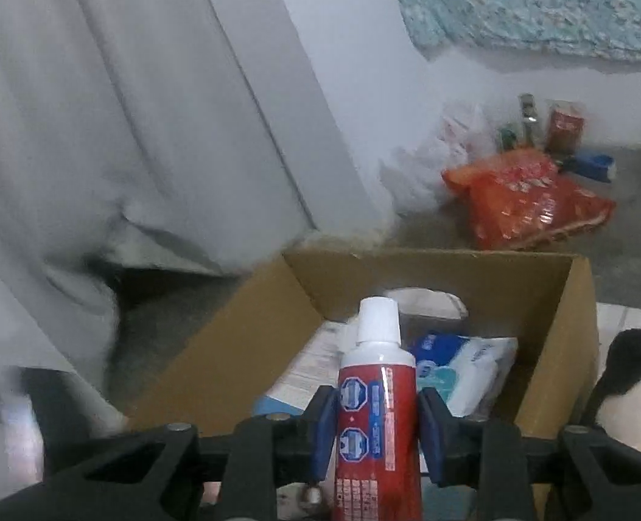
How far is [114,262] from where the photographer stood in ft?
4.115

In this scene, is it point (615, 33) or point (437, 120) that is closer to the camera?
point (615, 33)

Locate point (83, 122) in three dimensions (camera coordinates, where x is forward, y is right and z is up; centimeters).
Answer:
(109.7, -66.7, 39.4)

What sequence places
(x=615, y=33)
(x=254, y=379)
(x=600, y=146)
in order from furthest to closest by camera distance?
1. (x=600, y=146)
2. (x=615, y=33)
3. (x=254, y=379)

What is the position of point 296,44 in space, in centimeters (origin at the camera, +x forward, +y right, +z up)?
(122.4, -8.2, 63.8)

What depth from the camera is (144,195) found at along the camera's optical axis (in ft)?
4.162

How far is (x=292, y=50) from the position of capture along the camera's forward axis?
124.8 cm

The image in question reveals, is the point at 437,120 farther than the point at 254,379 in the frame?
Yes

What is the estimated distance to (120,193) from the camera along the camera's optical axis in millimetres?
1221

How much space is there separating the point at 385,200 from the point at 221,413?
1136 mm

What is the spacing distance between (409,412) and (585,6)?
1.426 m

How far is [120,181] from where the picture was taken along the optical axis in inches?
47.56

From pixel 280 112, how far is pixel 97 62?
0.604 meters

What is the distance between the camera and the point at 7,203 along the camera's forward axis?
3.169 feet

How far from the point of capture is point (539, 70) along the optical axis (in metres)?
1.262

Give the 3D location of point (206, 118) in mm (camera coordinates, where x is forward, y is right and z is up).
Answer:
(1314, -354, 437)

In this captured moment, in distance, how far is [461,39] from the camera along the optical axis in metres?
1.373

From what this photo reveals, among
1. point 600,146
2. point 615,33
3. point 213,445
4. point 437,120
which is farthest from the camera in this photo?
point 437,120

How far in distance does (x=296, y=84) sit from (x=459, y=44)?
593 mm

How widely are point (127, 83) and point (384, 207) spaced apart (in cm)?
87.9

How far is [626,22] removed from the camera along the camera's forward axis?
0.961 metres

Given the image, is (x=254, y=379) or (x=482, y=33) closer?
(x=254, y=379)

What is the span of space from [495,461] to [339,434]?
0.054 m
